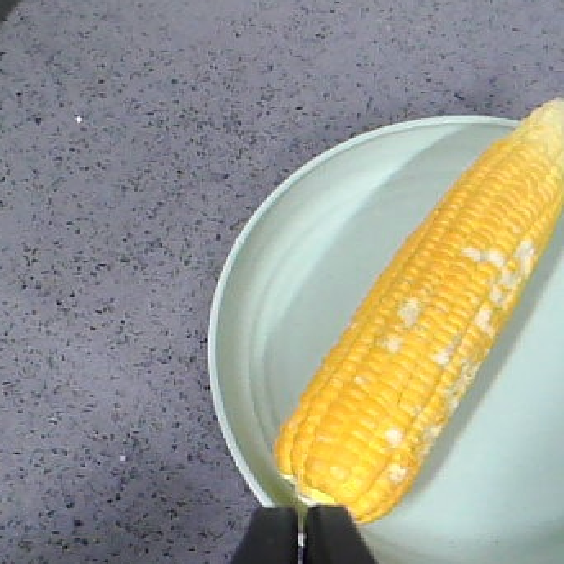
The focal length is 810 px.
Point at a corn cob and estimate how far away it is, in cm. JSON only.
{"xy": [392, 381], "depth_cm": 23.6}
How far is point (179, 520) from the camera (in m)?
0.281
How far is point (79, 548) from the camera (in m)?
0.280
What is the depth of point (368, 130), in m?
0.352
